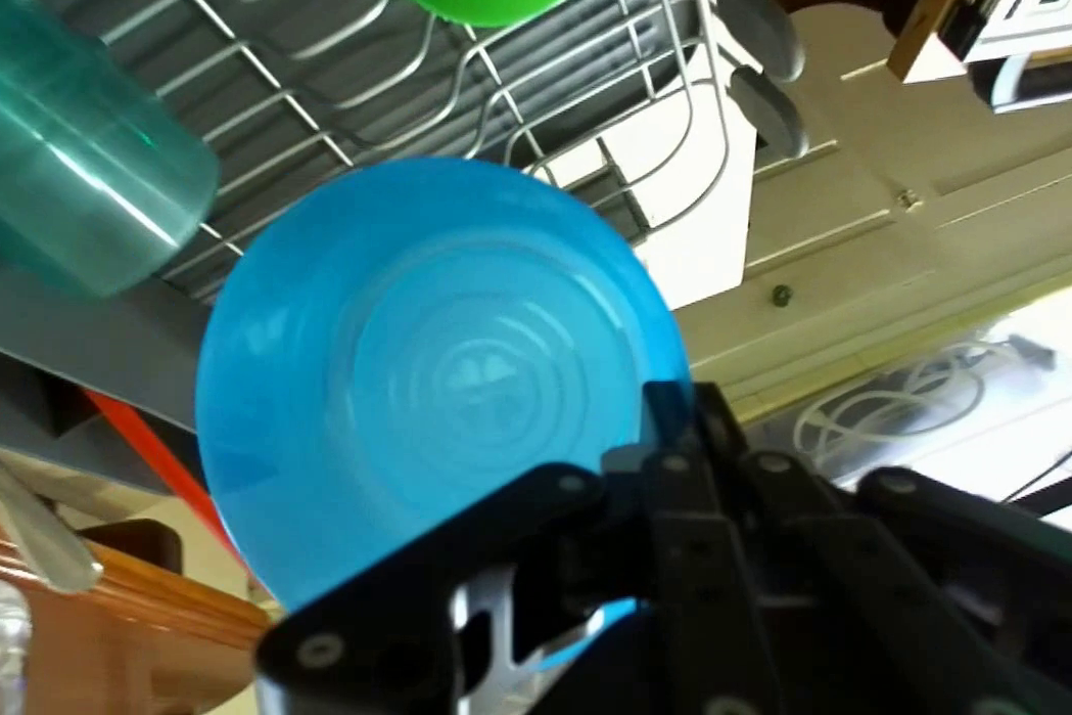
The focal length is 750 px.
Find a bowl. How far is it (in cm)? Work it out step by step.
Pixel: (453, 368)
Edge pixels: (200, 447), (632, 251)
Apparent size = sqrt((632 - 200)^2 + (447 - 251)^2) = 474 px
True size: about 11.2 cm
Depth = focal length * true size / apparent size = 750 * 11.2 / 474 = 17.7 cm
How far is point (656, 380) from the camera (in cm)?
16.9
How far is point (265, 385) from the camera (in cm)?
18.0
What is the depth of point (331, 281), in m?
0.181
